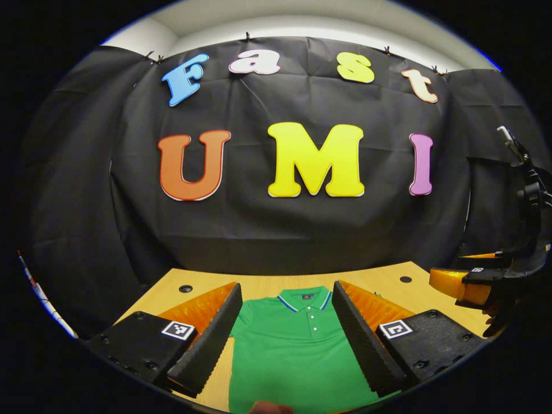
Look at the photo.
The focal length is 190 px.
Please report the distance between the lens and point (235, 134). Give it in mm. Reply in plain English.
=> Roughly 628 millimetres from the viewpoint.
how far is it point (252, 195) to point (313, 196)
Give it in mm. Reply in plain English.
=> Roughly 212 millimetres in a straight line.
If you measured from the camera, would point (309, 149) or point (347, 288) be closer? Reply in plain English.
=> Point (347, 288) is nearer the lens.
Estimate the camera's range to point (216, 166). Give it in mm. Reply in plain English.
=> It's roughly 641 millimetres from the lens.
